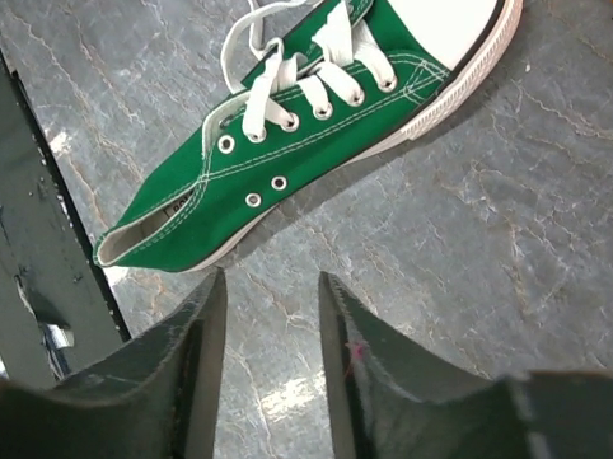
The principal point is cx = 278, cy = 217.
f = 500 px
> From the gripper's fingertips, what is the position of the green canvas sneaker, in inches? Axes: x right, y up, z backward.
(2.5, 4.3, -3.6)
